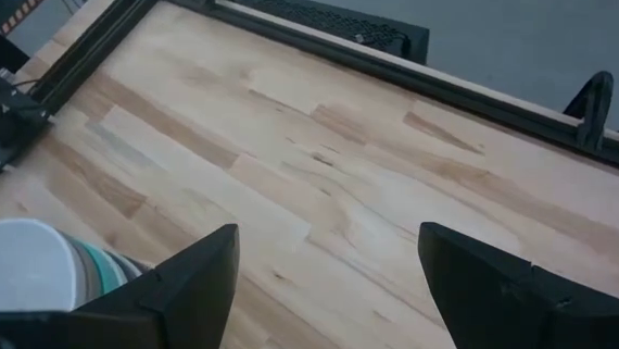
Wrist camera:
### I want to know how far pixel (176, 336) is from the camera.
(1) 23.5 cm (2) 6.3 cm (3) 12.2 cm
(2)

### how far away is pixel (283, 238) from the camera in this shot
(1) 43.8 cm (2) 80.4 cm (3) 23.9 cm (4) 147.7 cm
(1)

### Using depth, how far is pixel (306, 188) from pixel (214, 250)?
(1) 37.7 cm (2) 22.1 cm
(1)

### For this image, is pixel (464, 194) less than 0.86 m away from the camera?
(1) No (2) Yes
(2)

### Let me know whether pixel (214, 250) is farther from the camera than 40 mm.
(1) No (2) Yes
(2)

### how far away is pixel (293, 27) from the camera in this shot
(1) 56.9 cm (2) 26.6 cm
(1)

